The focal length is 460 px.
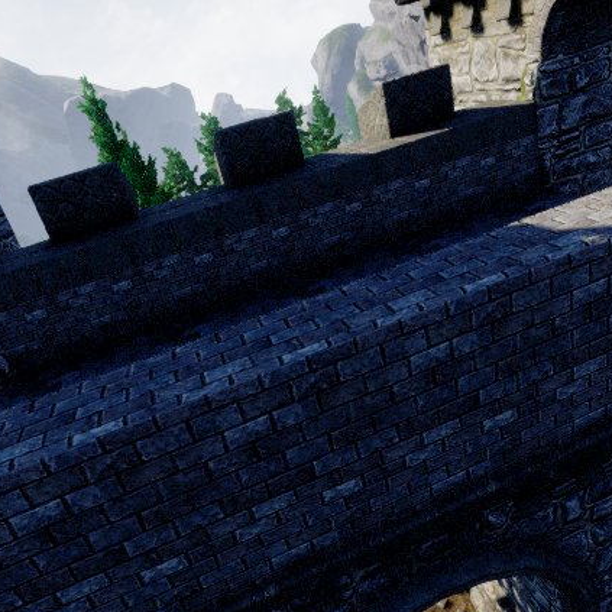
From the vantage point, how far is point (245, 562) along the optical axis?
4.97 m

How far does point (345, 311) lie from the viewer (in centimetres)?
467

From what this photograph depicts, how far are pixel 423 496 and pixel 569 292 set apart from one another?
2.67 metres

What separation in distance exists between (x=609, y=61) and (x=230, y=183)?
707 centimetres

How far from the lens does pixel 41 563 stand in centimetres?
416

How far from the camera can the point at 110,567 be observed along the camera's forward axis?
4434 mm

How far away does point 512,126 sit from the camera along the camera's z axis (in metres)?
8.16

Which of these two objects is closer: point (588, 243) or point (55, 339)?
point (588, 243)

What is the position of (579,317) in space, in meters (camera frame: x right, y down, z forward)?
(2.85, 0.08, 5.15)

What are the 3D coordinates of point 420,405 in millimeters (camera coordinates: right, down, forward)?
(1127, 970, 4904)

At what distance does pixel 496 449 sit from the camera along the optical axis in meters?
5.55

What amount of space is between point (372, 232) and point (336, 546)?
189 inches

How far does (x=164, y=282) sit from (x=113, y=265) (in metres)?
0.81

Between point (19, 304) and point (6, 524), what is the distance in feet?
12.2

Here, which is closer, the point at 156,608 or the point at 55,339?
the point at 156,608

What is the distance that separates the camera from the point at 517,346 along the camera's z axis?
16.5 ft

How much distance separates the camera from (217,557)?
4823 mm

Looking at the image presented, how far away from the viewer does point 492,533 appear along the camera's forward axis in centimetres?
701

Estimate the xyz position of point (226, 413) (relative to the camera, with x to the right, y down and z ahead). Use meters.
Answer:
(-0.72, 0.92, 4.17)

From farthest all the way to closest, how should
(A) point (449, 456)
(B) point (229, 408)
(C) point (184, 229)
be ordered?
(C) point (184, 229), (A) point (449, 456), (B) point (229, 408)

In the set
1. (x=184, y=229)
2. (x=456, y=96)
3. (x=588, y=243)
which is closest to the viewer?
(x=588, y=243)

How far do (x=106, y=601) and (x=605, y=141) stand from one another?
1050cm

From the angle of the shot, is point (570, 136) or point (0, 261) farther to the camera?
point (570, 136)
